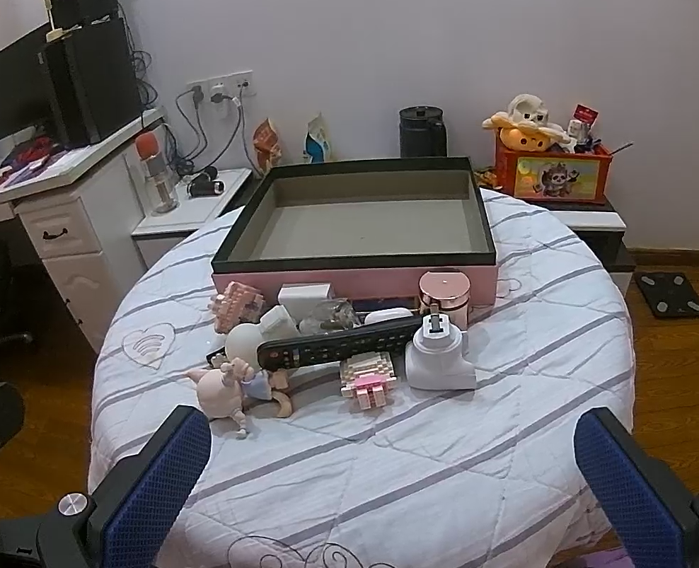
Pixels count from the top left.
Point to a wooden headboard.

Can't see any wooden headboard

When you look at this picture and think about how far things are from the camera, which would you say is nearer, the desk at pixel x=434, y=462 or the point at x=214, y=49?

The desk at pixel x=434, y=462

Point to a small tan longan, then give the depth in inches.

No small tan longan in view

